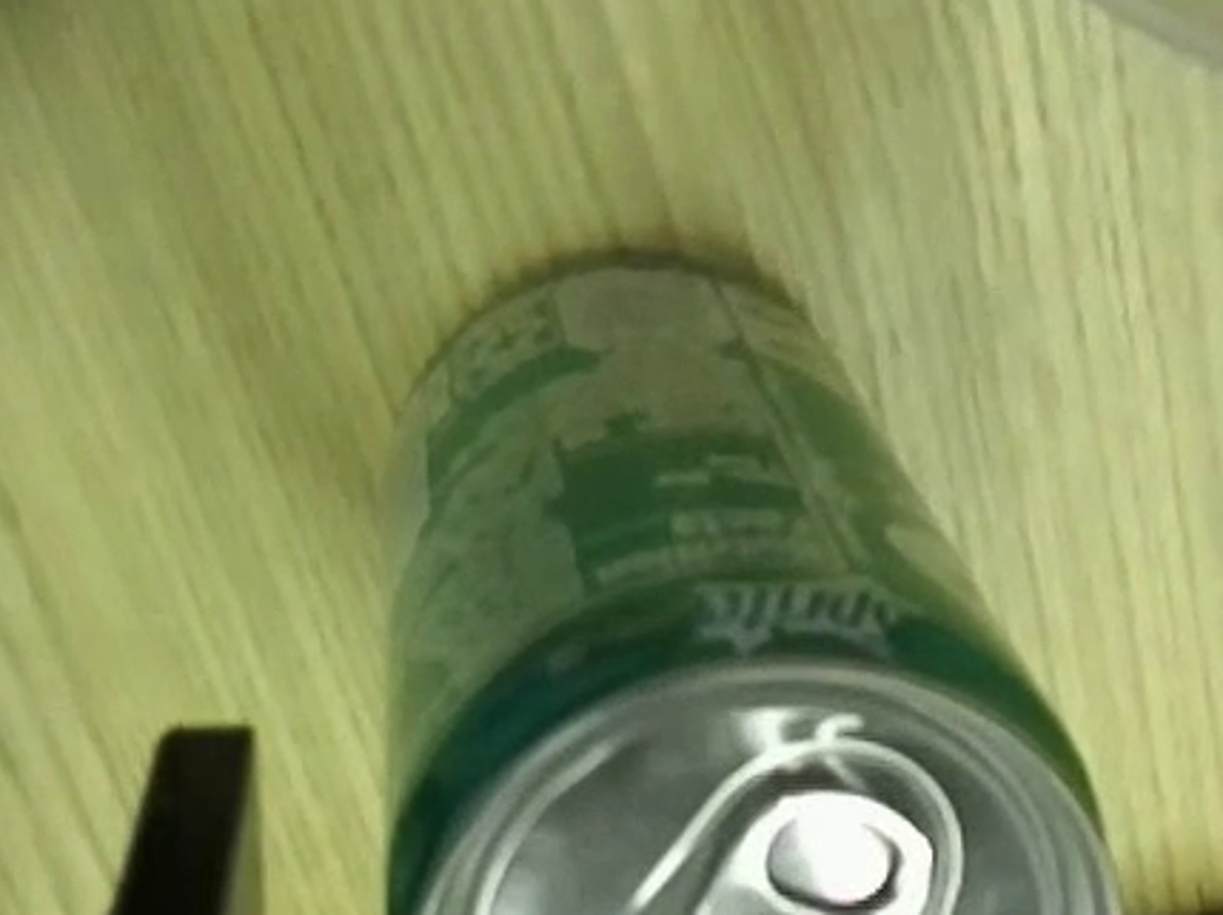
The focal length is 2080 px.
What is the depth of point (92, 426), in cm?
24.8
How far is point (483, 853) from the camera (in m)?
0.152
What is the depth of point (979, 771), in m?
0.150
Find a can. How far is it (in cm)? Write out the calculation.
Pixel: (745, 853)
Opposite edges: (397, 791), (1051, 711)
Size in pixels = √((1051 - 397)² + (791 - 711)²) = 659 px
Actual size ≈ 4.9 cm
Depth = focal length · actual size / size in pixels = 2080 · 4.9 / 659 = 15.5 cm
